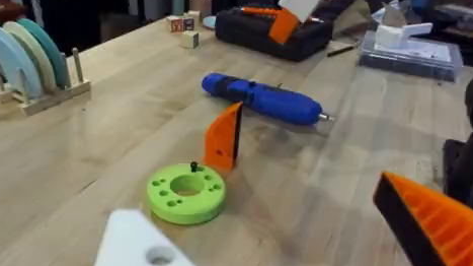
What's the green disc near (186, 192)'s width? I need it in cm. 8.5 cm
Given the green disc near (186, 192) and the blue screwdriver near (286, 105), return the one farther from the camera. the blue screwdriver
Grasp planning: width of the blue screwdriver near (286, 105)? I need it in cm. 4.4 cm
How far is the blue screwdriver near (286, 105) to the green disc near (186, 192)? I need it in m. 0.225 m
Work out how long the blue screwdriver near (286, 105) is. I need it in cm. 21.5 cm
